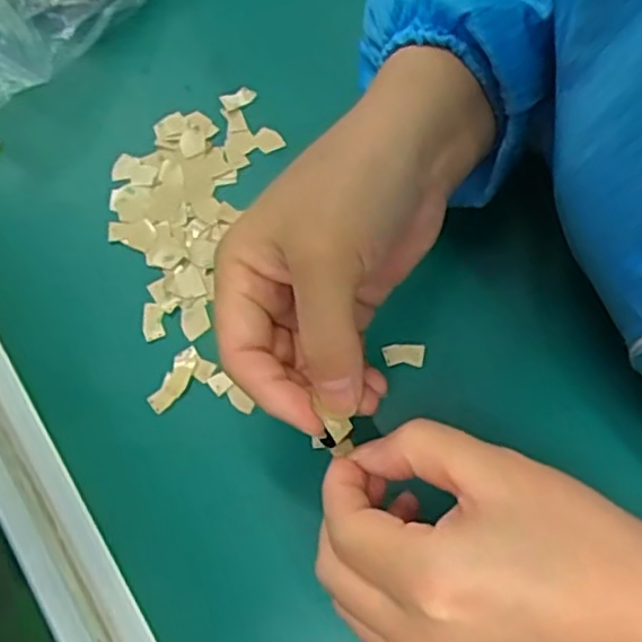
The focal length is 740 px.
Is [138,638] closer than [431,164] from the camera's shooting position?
No

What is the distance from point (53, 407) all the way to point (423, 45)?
24.4cm

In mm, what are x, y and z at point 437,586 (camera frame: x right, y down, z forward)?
(35, 79, 219)

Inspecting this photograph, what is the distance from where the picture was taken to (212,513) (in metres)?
0.366

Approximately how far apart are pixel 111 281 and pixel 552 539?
10.45 inches

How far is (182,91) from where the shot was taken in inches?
17.33

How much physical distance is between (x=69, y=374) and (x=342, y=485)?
0.179 m

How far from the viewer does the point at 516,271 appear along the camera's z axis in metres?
0.382

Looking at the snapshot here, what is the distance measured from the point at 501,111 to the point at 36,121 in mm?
255

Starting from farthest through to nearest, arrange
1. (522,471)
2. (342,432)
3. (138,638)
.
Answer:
(138,638), (342,432), (522,471)

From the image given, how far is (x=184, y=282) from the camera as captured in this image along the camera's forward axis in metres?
0.394

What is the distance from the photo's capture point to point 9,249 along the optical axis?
40.8 centimetres

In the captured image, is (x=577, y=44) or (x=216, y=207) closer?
(x=577, y=44)

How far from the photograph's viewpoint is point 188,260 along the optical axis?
1.302ft

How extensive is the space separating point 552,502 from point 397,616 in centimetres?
6.1

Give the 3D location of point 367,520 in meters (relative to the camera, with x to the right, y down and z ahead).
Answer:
(0.016, 0.067, 0.247)

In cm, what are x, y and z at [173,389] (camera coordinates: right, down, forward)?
(-7.3, 3.4, 37.4)

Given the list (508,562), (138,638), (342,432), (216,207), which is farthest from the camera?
(216,207)

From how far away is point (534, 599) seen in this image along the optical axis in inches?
8.65

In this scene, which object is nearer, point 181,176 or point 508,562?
point 508,562

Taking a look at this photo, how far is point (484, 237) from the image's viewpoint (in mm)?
378

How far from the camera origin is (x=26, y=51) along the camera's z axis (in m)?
0.419

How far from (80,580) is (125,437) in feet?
0.222
